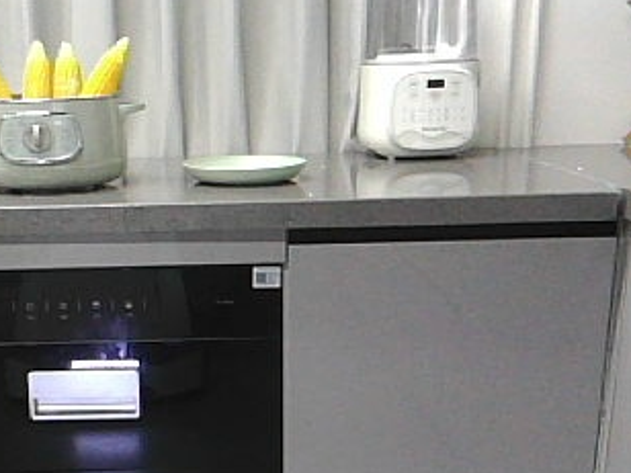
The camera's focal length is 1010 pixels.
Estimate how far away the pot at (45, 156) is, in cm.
142.3
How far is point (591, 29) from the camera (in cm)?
191.6
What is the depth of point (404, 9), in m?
1.81
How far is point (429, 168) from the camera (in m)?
1.67
